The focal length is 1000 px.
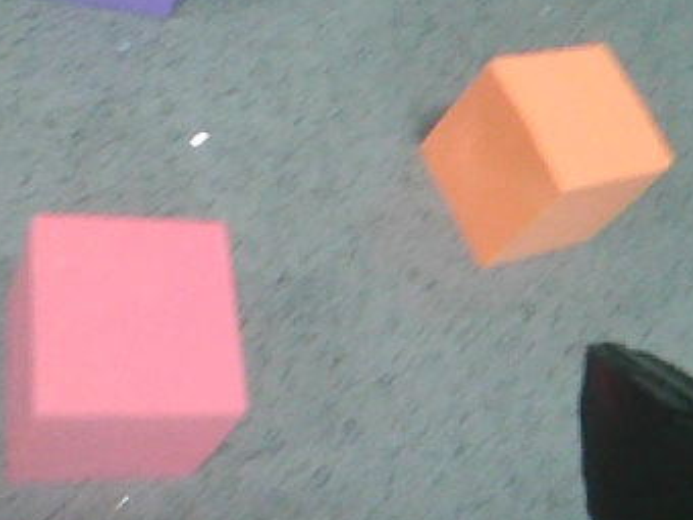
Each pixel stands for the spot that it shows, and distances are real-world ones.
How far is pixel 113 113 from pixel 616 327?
22.4 centimetres

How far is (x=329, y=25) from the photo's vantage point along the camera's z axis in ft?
1.497

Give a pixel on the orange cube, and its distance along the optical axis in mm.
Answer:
(549, 149), 378 mm

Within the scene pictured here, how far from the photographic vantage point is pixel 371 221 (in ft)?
1.345

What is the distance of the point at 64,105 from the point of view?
1.239 ft

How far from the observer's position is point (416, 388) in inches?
14.96

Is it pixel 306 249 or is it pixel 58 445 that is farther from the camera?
pixel 306 249

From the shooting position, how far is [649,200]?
478mm

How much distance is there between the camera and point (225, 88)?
1.356 feet

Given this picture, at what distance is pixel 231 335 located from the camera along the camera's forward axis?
290mm

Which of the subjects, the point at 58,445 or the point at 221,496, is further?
the point at 221,496

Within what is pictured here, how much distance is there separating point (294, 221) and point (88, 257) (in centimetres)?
12.5

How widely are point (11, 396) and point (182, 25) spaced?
0.188m

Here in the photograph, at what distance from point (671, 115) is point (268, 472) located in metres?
0.293

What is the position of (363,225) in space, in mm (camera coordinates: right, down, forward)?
(7, -14, 408)

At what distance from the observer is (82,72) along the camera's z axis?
38.8 cm

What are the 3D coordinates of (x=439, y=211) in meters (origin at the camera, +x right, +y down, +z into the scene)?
(0.039, -0.021, 0.427)

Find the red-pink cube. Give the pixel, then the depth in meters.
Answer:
(123, 343), 0.275 meters

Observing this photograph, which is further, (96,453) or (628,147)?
(628,147)
